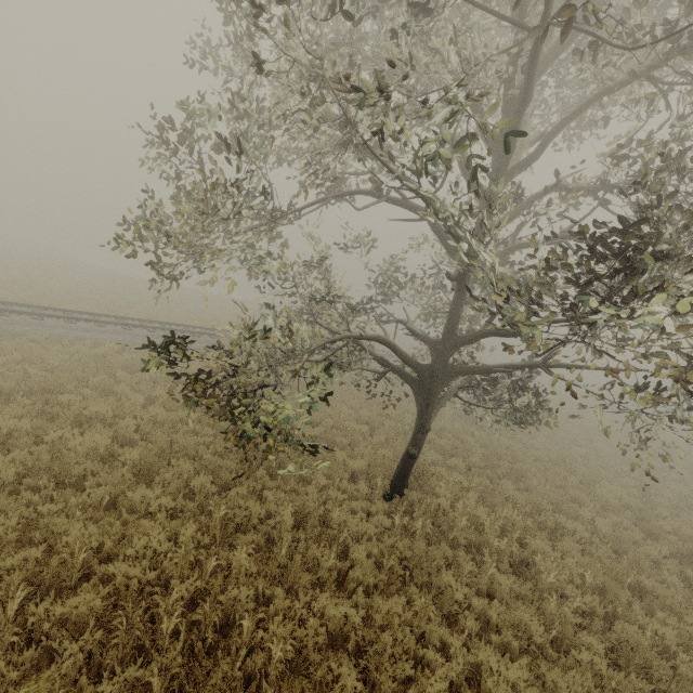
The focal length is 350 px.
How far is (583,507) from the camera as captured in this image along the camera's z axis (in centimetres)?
1126

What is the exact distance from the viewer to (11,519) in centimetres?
549

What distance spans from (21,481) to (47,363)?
6436mm

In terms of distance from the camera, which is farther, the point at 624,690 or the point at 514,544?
the point at 514,544

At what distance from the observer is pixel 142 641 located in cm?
411

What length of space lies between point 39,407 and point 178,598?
7164 millimetres

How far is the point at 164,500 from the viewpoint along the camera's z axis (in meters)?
6.55

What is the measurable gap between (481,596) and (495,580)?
1.37ft

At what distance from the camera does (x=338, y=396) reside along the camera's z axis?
1630 cm

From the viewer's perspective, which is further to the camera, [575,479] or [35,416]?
[575,479]

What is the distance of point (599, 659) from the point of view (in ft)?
18.3

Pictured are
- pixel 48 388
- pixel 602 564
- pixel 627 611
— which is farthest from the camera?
pixel 48 388

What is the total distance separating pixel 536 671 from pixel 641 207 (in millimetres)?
6771

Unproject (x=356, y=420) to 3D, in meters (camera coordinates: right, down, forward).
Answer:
(0.42, 3.03, 14.16)

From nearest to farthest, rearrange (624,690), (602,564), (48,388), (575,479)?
1. (624,690)
2. (602,564)
3. (48,388)
4. (575,479)

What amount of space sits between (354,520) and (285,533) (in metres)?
1.66

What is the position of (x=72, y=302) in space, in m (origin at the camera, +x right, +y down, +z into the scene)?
(-15.53, -2.48, 19.61)

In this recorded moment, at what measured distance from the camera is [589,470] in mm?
14234

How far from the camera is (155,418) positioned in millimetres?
10469

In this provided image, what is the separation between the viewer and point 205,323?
2544 cm

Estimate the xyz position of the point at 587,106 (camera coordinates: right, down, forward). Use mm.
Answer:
(4881, -4859, 7020)

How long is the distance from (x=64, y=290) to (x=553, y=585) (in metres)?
29.5

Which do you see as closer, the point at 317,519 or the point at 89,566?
the point at 89,566
